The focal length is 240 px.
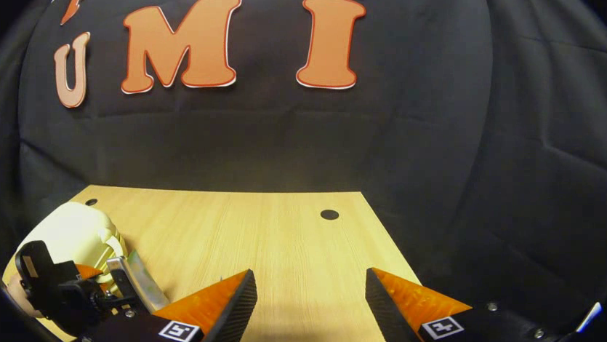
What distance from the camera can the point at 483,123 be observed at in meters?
0.520

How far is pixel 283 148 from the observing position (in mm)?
658

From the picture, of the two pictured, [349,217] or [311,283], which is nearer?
[311,283]

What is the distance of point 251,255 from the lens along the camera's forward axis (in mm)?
468

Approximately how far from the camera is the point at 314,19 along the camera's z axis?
46.1 centimetres

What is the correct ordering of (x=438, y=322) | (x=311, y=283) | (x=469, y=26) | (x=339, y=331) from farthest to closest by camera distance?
1. (x=469, y=26)
2. (x=311, y=283)
3. (x=339, y=331)
4. (x=438, y=322)

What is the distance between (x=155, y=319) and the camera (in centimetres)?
6.6

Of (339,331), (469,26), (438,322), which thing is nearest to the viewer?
(438,322)

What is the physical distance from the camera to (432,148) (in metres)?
0.636

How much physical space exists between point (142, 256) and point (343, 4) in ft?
2.744

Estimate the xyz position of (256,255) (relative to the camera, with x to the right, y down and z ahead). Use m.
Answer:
(-0.102, 0.205, 0.470)

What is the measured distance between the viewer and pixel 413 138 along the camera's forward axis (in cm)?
65.3

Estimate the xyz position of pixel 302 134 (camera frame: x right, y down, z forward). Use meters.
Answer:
(-0.002, -0.112, 0.641)

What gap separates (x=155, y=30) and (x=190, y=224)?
59.2 centimetres

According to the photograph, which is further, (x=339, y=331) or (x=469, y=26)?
(x=469, y=26)

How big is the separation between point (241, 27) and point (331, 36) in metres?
0.222

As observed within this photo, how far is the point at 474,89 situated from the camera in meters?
0.511

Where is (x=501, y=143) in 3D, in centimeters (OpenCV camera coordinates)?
(56.0, -8.8, 48.4)

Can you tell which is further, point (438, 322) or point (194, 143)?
point (194, 143)

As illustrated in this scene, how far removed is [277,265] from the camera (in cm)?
44.6

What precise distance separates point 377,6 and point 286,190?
26.75 inches

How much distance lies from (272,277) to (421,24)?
0.808m

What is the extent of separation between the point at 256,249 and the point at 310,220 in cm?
18.1
